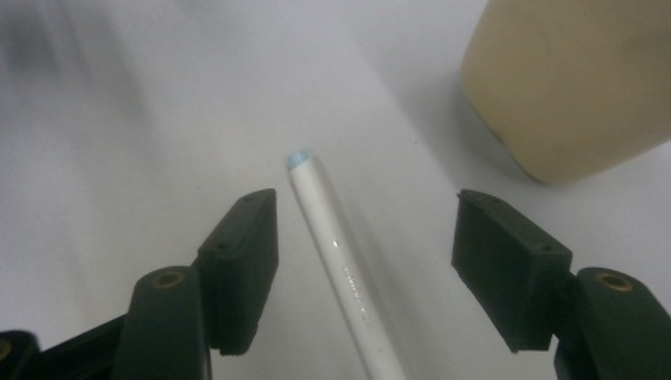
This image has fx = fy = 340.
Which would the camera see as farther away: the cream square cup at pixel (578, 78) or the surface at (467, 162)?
The surface at (467, 162) is more distant.
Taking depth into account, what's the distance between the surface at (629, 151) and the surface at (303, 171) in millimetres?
Roughly 125 millimetres.
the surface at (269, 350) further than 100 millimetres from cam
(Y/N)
Y
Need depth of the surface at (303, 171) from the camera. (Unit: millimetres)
About 161 millimetres from the camera.
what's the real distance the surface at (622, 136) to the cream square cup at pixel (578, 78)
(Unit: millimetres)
About 24 millimetres.
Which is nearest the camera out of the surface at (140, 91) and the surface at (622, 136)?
The surface at (622, 136), it seems.
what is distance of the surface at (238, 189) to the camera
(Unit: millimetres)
Close to 171 millimetres.
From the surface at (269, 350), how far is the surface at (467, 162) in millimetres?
I'd say 130 millimetres.
